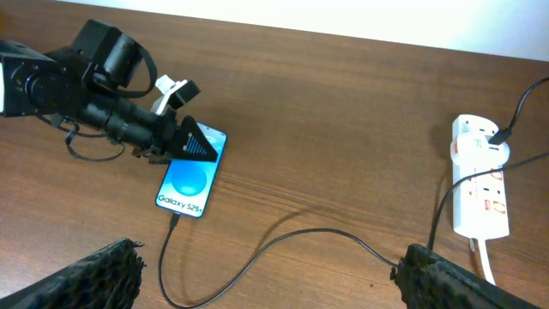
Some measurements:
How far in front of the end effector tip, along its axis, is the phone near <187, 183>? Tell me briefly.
32.2 centimeters more.
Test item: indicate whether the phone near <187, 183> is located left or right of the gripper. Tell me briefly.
left
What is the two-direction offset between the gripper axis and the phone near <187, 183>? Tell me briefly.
It's 14.1 centimeters to the left and 16.2 centimeters down.
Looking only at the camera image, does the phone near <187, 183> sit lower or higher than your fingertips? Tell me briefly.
In the camera image, the phone near <187, 183> appears higher than the fingertips.
